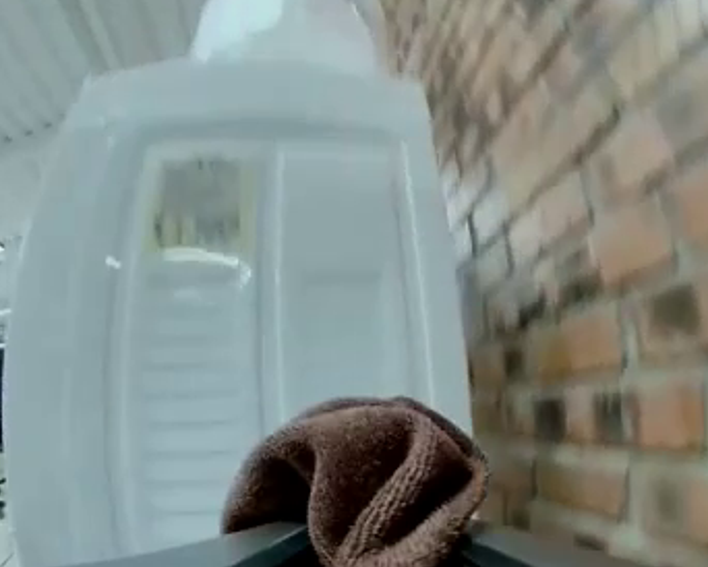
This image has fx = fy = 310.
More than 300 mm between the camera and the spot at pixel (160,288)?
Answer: no
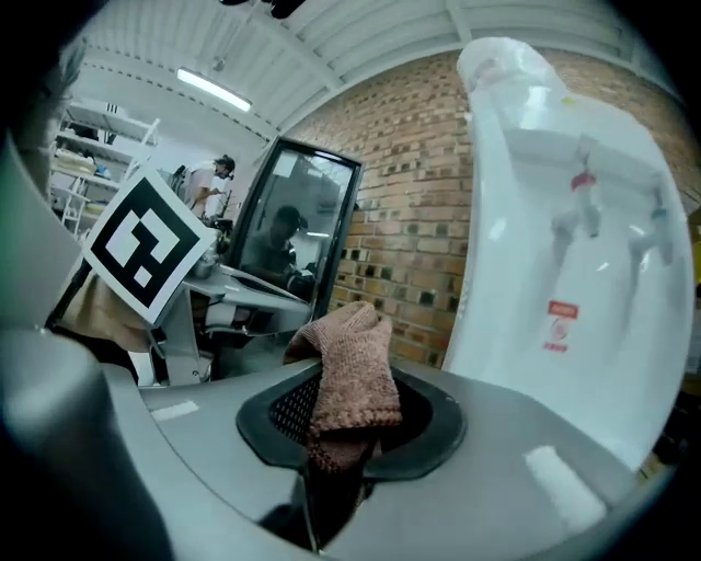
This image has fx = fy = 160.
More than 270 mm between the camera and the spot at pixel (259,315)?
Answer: no
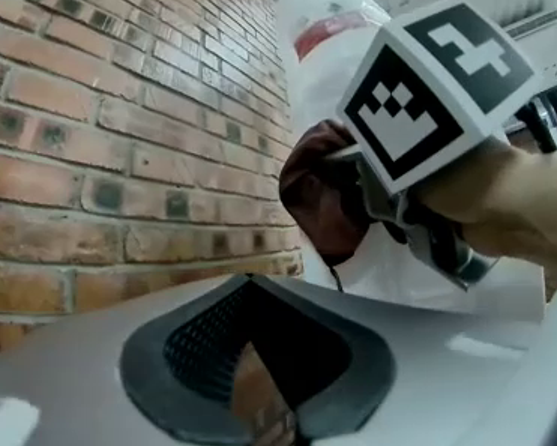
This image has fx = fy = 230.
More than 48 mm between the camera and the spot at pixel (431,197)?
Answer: yes
